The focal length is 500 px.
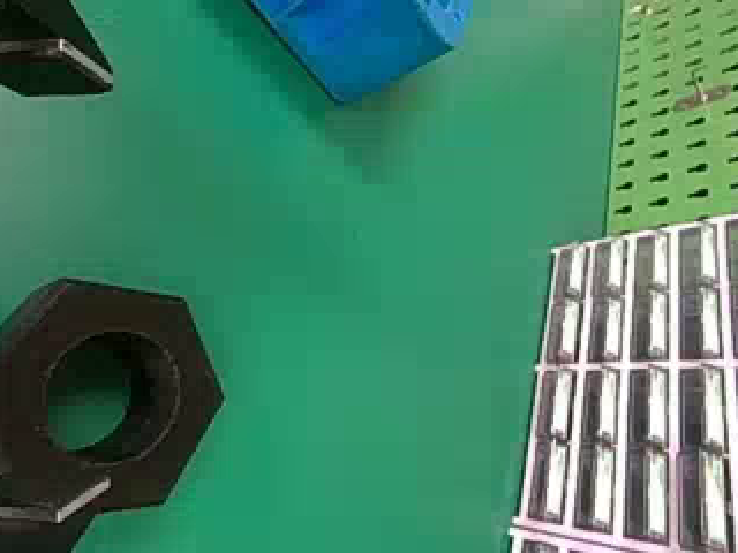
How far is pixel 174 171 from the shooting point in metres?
0.272

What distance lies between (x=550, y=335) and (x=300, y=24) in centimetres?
41.1

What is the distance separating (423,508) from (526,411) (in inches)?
7.53

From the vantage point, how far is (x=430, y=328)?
42.5 centimetres

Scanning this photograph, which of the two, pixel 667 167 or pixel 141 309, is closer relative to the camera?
pixel 141 309

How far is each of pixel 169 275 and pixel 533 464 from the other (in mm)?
399

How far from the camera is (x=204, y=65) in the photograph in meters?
0.295

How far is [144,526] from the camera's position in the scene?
0.237m

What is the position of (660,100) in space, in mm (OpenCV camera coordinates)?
(499, -302, 861)

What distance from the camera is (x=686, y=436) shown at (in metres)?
0.424

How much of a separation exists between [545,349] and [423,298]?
207mm

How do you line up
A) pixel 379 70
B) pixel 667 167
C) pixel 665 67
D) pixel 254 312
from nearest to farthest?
pixel 254 312 → pixel 379 70 → pixel 667 167 → pixel 665 67

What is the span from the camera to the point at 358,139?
1.273 feet

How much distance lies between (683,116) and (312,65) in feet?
2.392

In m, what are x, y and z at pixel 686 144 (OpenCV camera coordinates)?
(0.490, -0.205, 0.779)

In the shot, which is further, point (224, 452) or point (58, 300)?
point (224, 452)

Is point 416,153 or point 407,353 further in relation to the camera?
point 416,153

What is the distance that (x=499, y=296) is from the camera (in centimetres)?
51.7

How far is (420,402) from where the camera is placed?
40.4 centimetres

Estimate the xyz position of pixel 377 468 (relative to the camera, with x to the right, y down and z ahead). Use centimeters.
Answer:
(0.6, 13.9, 35.8)

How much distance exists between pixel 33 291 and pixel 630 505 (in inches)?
18.33

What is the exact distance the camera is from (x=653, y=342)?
1.580ft

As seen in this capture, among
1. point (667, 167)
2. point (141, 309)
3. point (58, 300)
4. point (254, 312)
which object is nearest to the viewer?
point (58, 300)
